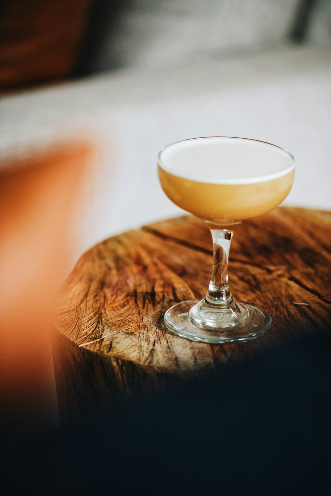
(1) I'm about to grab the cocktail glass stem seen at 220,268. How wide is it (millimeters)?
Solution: Somewhere near 11 mm.
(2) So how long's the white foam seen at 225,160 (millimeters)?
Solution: Roughly 95 mm at its longest.
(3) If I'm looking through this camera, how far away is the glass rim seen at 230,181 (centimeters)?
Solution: Maybe 48.3 cm.
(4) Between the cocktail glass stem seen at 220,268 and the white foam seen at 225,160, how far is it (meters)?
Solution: Roughly 0.077 m.
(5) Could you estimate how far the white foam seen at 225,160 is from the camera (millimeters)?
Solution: I'd estimate 535 mm.
